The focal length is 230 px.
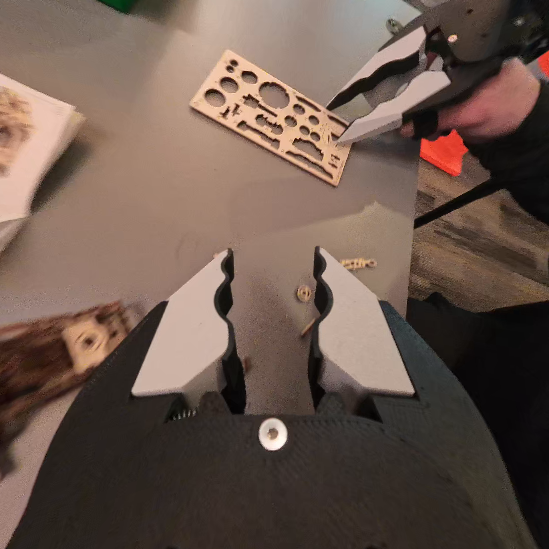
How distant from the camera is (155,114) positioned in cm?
21.3

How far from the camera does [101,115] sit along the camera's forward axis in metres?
0.199

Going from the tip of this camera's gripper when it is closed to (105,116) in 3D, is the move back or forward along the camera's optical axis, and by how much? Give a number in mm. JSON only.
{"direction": "forward", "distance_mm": 48}

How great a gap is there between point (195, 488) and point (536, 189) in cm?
41.6

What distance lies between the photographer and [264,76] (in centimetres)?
25.3

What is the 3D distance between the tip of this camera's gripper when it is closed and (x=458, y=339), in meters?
0.261

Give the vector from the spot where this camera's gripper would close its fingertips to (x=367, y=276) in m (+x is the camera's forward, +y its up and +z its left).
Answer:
(0.084, -0.017, -0.095)

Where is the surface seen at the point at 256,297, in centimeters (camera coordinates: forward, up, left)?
(19.9, -2.0, 1.6)

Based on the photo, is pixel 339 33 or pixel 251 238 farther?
pixel 339 33

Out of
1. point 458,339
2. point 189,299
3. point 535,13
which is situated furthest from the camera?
point 458,339

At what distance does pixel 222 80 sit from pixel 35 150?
0.180 meters

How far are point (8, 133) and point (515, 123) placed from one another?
1.424ft

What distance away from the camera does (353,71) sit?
301 millimetres

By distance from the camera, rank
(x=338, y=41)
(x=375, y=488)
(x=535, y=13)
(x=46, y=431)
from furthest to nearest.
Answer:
(x=338, y=41) → (x=535, y=13) → (x=46, y=431) → (x=375, y=488)

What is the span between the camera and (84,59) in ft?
0.676

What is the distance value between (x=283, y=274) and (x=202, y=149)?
0.141 meters

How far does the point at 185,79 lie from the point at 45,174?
156mm

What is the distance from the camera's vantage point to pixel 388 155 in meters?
0.283

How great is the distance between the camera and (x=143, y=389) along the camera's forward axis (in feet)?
0.201

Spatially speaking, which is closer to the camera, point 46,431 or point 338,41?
point 46,431

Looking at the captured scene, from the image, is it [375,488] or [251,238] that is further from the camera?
[251,238]

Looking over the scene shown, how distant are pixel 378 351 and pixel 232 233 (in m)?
0.163

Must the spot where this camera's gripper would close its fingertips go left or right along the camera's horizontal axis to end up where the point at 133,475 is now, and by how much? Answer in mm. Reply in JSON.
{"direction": "left", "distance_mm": 27}

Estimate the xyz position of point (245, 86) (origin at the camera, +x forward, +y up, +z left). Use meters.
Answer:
(0.243, 0.198, 0.030)

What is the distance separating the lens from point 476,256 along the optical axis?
1.291m

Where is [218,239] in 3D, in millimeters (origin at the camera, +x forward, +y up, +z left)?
(202, 31, 49)

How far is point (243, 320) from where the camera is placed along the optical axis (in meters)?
0.192
